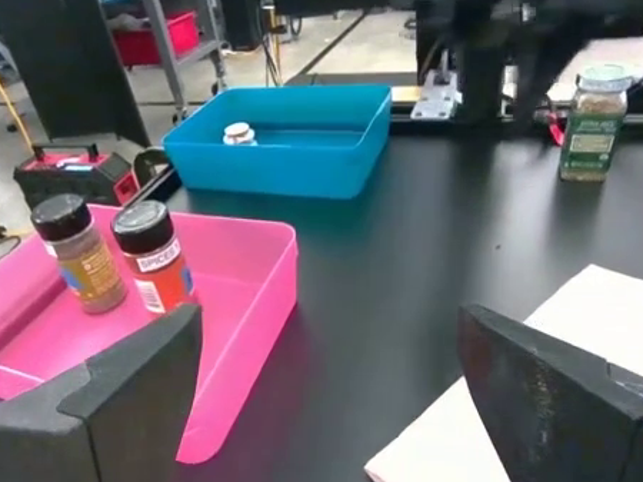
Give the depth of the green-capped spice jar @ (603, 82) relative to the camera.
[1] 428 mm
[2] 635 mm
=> [1] 428 mm
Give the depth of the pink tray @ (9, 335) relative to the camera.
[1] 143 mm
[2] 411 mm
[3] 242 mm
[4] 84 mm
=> [2] 411 mm
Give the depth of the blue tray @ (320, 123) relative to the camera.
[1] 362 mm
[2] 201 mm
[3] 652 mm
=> [3] 652 mm
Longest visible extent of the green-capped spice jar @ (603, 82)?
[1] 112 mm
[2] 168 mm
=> [1] 112 mm
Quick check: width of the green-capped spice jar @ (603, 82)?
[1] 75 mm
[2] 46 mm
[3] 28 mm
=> [2] 46 mm
